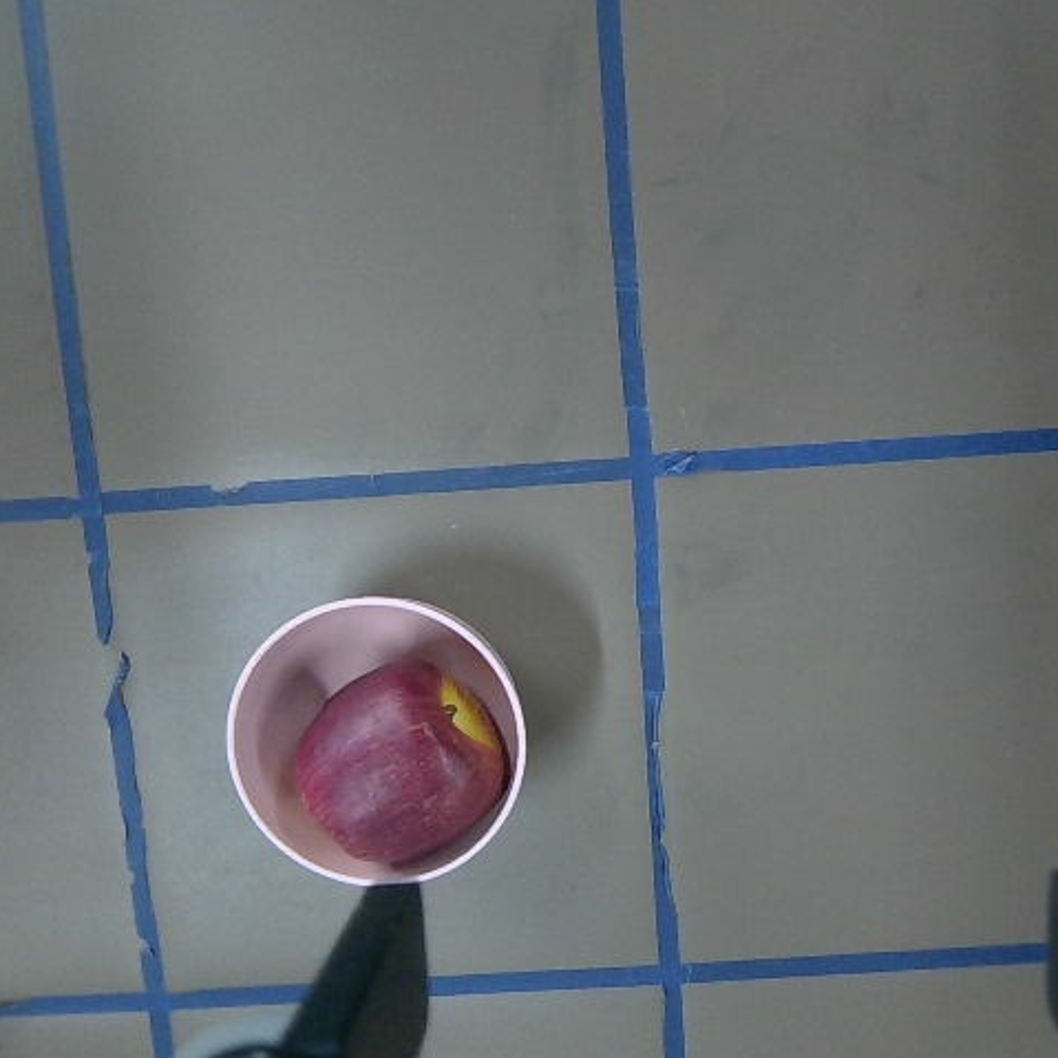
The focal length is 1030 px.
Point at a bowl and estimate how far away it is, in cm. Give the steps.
Location: (332, 643)
Endpoints: (228, 741), (524, 741)
Size in the image = 524 - 228 = 296 px
Actual size ≈ 11.8 cm
Depth = focal length × actual size / size in the image = 1030 × 11.8 / 296 = 41.1 cm
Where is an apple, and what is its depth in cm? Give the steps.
Location: (400, 758)
Endpoints: (320, 825), (480, 700)
Size in the image = √((480 - 320)² + (825 - 700)²) = 203 px
Actual size ≈ 7.8 cm
Depth = focal length × actual size / size in the image = 1030 × 7.8 / 203 = 39.6 cm
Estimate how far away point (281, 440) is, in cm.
44.9
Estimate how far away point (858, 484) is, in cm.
44.9
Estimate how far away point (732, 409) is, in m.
0.446
